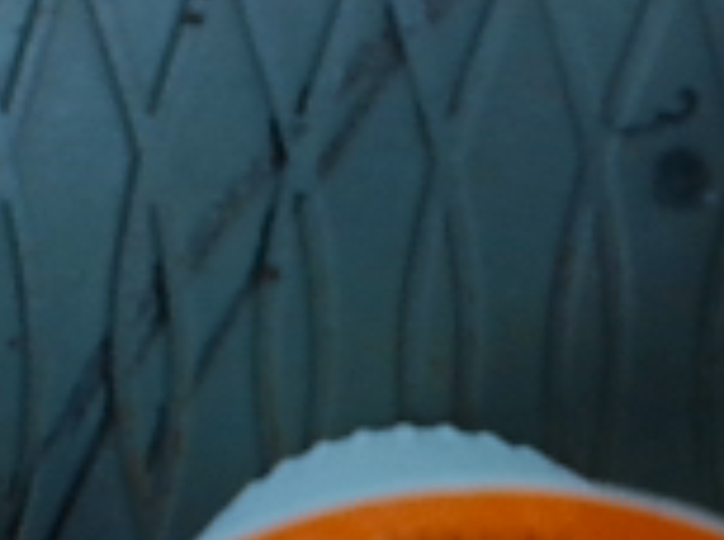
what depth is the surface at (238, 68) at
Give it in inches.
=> 4
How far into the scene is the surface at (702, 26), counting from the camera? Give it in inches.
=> 4
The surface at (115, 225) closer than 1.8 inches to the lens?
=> no
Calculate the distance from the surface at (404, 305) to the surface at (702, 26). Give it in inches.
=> 1
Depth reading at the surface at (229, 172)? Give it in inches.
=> 4
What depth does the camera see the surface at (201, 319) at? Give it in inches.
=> 4
